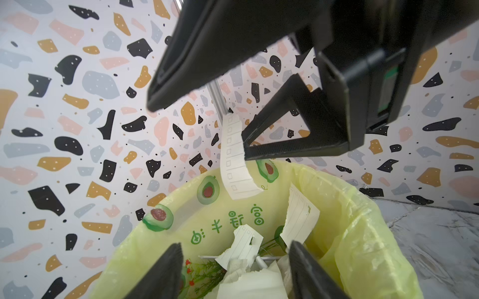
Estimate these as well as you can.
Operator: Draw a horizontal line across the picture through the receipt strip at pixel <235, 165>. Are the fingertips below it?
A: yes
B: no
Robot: A: yes
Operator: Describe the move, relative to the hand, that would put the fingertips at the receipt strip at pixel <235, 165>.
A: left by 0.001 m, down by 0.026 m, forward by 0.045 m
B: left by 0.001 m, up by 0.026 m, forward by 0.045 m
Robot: B: left by 0.001 m, up by 0.026 m, forward by 0.045 m
